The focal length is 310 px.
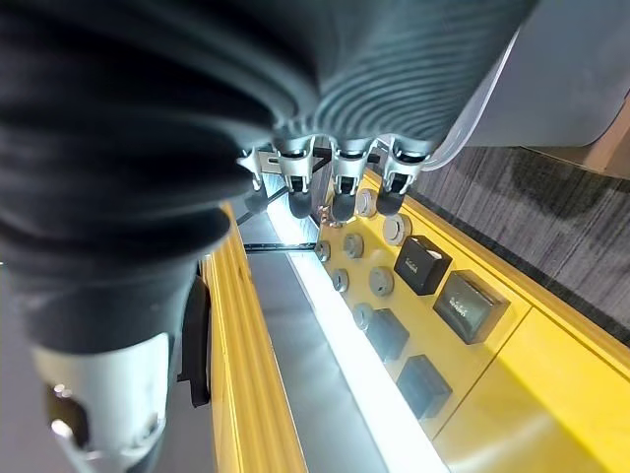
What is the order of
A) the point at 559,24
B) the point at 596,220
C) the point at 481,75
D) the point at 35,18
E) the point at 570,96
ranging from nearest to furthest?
the point at 35,18, the point at 481,75, the point at 559,24, the point at 570,96, the point at 596,220

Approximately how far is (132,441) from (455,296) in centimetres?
60.4

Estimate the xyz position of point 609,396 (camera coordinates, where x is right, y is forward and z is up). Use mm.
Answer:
(446, 432, -209)

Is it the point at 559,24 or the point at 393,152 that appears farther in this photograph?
the point at 559,24

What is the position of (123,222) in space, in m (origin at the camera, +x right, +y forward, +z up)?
(-0.031, 0.055, 0.005)

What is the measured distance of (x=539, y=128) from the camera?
37.8cm

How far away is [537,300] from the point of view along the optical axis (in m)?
0.507

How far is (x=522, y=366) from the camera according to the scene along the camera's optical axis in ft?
1.736

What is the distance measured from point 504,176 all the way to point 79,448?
0.906 m

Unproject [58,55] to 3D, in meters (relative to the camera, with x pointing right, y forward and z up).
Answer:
(-0.033, 0.042, 0.027)

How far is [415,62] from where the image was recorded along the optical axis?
7.3cm

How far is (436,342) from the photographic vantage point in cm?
67.1

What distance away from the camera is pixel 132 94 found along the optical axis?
0.155 feet

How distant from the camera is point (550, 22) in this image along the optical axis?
0.925 ft

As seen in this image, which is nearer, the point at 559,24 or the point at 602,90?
the point at 559,24

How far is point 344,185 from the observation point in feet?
0.547

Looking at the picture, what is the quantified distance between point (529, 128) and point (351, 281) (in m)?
0.646

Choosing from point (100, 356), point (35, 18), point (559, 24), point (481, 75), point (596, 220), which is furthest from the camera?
point (596, 220)

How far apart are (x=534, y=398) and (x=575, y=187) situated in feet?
1.380

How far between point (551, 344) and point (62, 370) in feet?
2.088

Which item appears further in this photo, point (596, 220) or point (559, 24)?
point (596, 220)

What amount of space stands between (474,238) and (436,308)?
1.068ft

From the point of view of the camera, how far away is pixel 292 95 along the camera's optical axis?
0.227 feet
